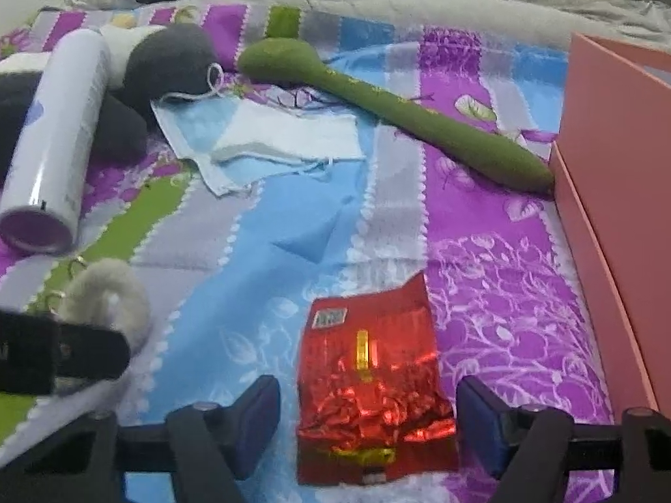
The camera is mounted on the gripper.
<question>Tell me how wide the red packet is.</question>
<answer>1.9 in</answer>
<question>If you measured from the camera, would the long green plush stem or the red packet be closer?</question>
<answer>the red packet</answer>
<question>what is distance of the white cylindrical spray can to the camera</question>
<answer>9.9 in</answer>
